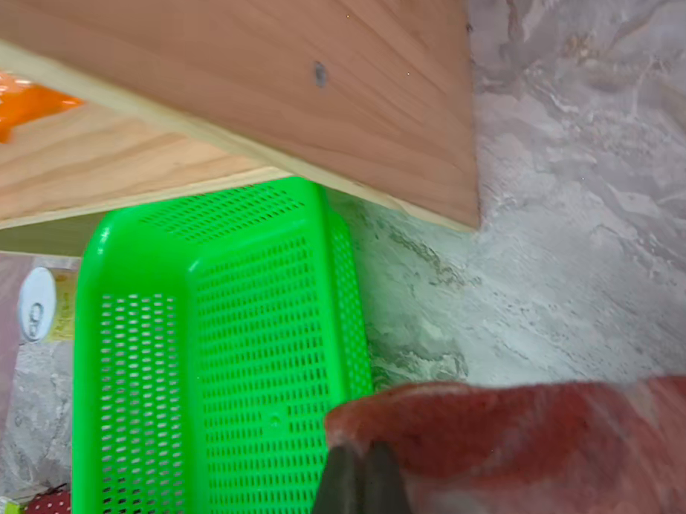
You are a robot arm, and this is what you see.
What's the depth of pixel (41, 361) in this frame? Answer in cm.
64.3 cm
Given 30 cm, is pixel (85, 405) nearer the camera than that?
no
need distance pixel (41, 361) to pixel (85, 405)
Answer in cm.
26.6 cm
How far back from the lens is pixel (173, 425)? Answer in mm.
482 mm
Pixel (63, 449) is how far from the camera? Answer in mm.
601 mm
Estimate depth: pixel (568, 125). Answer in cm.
33.8 cm
